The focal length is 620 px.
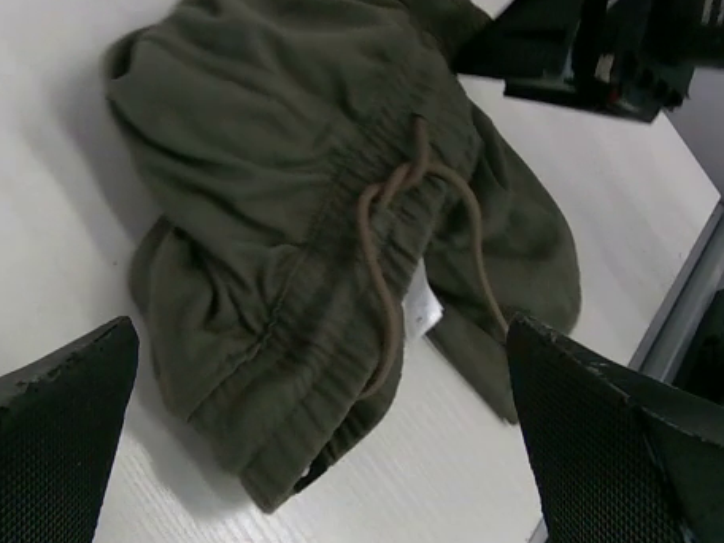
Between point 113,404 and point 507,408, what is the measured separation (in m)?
0.26

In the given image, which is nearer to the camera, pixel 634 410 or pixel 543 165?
pixel 634 410

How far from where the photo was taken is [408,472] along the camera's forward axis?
304 millimetres

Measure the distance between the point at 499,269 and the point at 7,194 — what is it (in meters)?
0.25

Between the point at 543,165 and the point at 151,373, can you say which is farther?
the point at 543,165

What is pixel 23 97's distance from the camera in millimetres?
252

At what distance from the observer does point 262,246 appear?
24.0 centimetres

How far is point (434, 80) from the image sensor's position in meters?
0.29

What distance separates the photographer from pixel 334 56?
0.26 meters

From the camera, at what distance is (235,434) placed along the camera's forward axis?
22.2 cm

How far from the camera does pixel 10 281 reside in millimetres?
224

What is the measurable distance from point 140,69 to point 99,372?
0.15m

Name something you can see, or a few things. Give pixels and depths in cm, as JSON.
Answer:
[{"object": "small white label", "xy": [424, 308], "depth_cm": 30.7}, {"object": "brown drawstring", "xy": [388, 307], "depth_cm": 24.2}]

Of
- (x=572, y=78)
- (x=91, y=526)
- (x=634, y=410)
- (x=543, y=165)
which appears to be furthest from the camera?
(x=543, y=165)

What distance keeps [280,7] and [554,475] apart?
0.23 m

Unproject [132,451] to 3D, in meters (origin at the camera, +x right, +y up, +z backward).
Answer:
(-0.086, -0.067, -0.230)

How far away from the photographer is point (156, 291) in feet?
0.76

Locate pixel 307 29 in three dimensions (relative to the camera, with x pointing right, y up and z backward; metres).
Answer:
(-0.024, 0.105, -0.265)
